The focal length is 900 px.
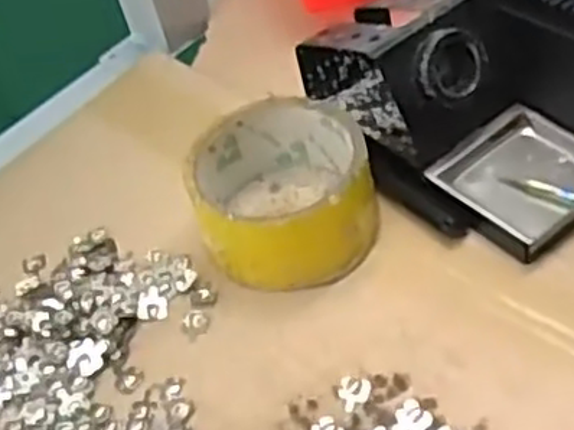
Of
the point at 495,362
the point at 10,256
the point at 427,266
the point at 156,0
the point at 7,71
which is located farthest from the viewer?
the point at 7,71

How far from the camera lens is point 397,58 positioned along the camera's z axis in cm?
42.6

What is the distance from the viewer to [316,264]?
16.20 inches

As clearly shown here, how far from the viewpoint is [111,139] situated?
52.4cm

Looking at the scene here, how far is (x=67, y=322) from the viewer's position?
0.426 m

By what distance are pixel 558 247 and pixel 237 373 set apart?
0.524ft

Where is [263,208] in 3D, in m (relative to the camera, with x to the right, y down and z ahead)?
(-0.012, -0.003, 0.466)

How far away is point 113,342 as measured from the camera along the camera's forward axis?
1.380 ft

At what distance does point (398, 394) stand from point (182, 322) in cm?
10.9

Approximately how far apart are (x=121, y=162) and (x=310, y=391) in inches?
7.59

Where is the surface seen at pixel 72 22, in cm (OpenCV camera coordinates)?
(-26.0, -23.4, 108.2)

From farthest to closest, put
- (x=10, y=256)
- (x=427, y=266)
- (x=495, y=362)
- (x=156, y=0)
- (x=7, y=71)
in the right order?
(x=7, y=71), (x=156, y=0), (x=10, y=256), (x=427, y=266), (x=495, y=362)

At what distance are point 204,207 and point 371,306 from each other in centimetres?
8.9

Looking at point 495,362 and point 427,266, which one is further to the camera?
point 427,266

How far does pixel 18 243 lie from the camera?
482 millimetres

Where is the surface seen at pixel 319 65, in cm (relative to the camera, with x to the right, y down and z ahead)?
(1.8, -8.3, 49.9)

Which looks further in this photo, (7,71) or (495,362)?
(7,71)

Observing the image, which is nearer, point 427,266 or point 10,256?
point 427,266

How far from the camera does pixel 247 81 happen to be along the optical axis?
53.6 centimetres

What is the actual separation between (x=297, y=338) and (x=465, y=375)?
7.6cm

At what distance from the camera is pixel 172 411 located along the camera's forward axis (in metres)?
0.393

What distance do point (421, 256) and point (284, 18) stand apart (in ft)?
0.682

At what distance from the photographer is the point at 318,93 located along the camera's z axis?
0.504m
